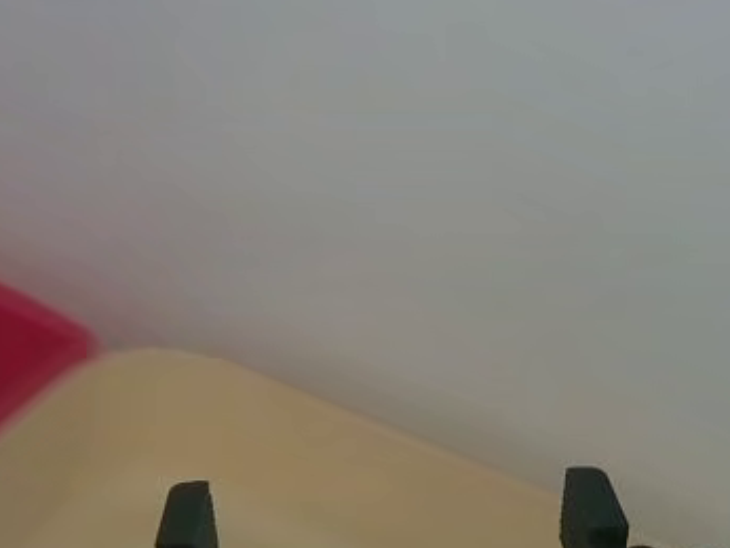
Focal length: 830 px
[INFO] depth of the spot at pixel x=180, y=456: 0.39 metres.
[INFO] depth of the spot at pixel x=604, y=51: 0.31 metres.
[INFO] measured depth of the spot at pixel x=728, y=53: 0.29 metres.
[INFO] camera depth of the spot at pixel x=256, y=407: 0.37 metres.
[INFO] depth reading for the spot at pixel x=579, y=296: 0.35 metres.
